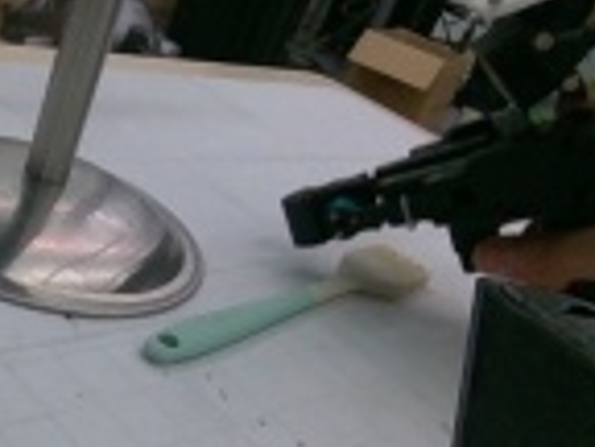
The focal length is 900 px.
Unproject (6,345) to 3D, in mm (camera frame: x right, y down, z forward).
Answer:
(-92, 39, 274)

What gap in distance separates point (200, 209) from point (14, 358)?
0.603 ft

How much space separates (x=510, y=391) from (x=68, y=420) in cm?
17.9

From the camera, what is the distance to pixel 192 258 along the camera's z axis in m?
0.38

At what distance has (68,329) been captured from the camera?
0.30 meters

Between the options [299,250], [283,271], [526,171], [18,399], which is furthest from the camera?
[299,250]

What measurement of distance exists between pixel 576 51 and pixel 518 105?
0.03 metres

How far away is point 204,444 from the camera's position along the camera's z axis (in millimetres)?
274

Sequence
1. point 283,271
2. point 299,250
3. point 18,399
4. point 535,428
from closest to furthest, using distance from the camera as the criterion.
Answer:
point 535,428
point 18,399
point 283,271
point 299,250

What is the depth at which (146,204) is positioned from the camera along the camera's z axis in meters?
0.40

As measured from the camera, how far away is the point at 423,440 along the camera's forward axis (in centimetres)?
33.2

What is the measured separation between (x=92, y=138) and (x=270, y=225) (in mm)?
104

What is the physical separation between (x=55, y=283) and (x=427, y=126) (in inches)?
112.18

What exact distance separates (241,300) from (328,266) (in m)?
0.08

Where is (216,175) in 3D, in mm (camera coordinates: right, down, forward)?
(-45, -26, 496)

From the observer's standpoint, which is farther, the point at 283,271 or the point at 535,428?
the point at 283,271

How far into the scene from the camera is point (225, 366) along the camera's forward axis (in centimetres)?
32.1

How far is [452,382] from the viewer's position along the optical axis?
0.39 meters

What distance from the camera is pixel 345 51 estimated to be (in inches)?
147.70

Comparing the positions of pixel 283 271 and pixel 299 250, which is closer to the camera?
pixel 283 271

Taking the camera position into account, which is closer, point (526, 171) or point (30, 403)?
point (30, 403)

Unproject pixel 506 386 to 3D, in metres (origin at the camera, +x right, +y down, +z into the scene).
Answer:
(0.022, 0.018, 0.104)

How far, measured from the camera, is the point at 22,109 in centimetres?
47.2
